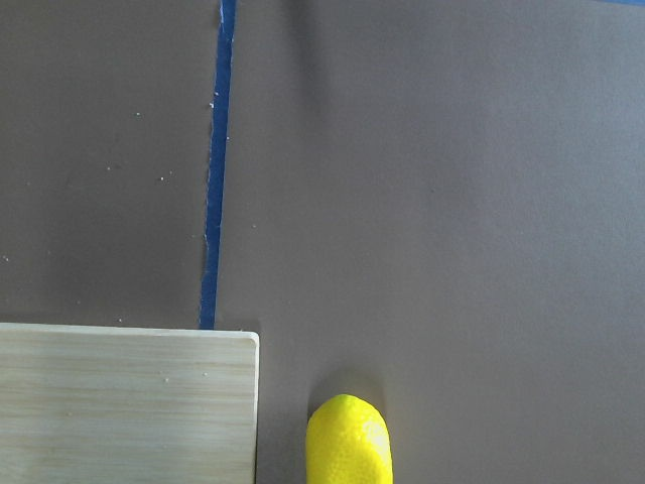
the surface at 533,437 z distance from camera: 32.3cm.
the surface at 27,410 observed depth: 29.2cm.
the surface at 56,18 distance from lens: 29.3cm.
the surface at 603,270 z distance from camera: 32.0cm.
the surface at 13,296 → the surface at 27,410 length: 7.3cm.
